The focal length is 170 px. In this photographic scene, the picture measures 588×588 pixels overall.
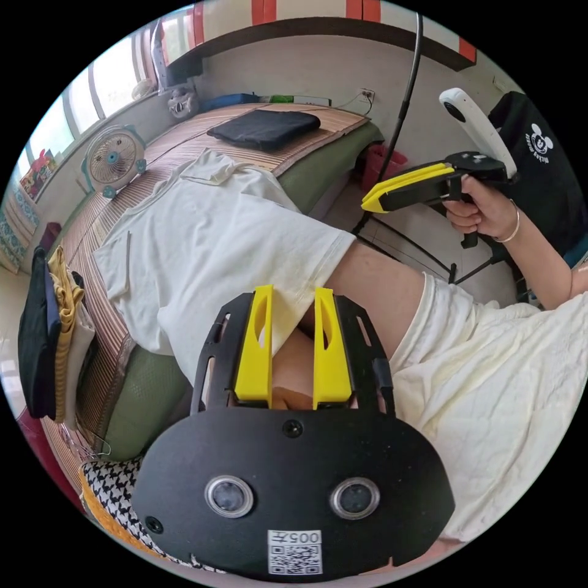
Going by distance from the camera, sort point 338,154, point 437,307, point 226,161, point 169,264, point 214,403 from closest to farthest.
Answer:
point 214,403
point 437,307
point 169,264
point 226,161
point 338,154

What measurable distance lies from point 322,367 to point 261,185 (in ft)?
1.333

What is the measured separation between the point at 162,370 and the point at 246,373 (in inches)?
12.05

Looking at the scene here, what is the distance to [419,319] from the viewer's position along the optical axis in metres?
0.179

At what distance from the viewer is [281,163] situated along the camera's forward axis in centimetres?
38.6

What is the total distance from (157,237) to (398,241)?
119.8 cm

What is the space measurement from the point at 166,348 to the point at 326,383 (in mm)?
279

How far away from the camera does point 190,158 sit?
0.431 m

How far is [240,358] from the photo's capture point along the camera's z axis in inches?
2.91

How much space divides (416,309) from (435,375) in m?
0.085

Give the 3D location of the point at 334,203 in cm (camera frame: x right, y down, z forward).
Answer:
(25.6, -62.7, 102.7)

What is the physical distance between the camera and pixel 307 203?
0.434 metres

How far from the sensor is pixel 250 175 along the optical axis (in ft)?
1.143

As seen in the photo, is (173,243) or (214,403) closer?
(214,403)

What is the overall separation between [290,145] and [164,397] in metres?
0.751

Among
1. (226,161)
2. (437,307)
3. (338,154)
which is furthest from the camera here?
(338,154)

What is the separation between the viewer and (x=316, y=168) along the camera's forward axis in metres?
0.431

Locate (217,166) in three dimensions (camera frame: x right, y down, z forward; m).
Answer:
(-0.226, -0.381, 0.384)

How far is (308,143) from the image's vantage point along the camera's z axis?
1.420 ft

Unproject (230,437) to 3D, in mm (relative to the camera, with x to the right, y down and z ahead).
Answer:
(-21, 45, 42)

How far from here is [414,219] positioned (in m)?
0.999

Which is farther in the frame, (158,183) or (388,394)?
(158,183)

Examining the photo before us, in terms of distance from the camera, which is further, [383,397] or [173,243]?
[173,243]
